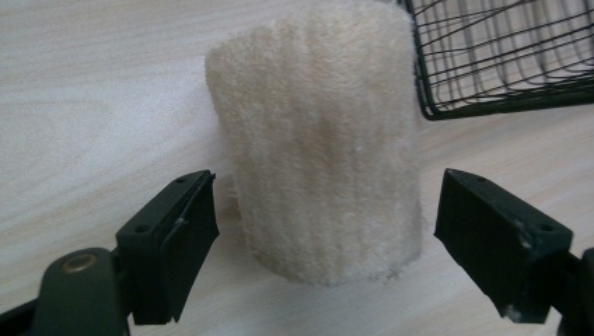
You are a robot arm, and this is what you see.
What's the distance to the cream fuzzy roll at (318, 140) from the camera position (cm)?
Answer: I'd say 7.8 centimeters.
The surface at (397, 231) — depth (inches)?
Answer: Depth: 3.4 inches.
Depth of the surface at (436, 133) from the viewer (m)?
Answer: About 0.154 meters.
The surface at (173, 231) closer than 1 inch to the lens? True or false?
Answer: false
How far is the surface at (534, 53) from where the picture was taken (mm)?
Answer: Its depth is about 162 millimeters.
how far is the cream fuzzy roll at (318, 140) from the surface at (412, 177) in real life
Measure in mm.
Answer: My estimate is 33 millimeters.
